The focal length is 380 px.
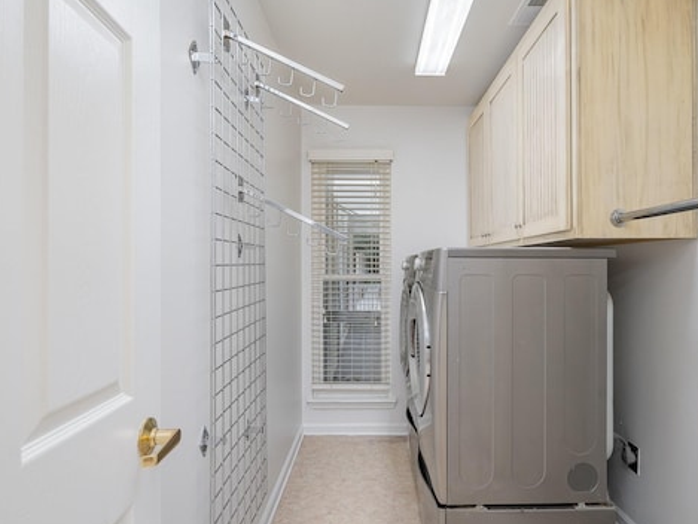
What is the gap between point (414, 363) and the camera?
204 cm

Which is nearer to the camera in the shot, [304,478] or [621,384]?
[621,384]

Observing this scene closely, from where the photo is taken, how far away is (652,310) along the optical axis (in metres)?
1.65

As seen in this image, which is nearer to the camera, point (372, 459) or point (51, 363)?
point (51, 363)

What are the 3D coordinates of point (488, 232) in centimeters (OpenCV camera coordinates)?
(96, -19, 251)

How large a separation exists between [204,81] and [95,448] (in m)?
1.14

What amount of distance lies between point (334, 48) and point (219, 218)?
5.13ft

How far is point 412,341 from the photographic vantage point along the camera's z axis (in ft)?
6.95

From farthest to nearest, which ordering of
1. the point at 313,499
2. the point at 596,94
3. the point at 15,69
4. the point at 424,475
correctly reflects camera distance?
the point at 313,499, the point at 424,475, the point at 596,94, the point at 15,69

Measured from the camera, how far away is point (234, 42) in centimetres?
155

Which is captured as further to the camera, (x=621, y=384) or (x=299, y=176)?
(x=299, y=176)

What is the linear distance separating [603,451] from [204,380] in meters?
1.60

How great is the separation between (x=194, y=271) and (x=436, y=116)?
2.61 meters

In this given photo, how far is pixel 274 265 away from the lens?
7.62 feet

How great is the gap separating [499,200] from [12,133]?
2260 mm

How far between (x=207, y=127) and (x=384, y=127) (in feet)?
6.99

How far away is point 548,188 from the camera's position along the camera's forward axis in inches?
64.4

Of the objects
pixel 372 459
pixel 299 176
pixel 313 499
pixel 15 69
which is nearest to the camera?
pixel 15 69

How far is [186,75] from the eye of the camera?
1.22 metres

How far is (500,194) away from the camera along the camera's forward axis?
228 cm

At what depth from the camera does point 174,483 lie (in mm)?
1109

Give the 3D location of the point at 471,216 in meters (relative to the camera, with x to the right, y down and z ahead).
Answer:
(1.01, -0.36, 3.04)

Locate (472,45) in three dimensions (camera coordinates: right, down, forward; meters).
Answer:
(0.75, -1.29, 2.28)
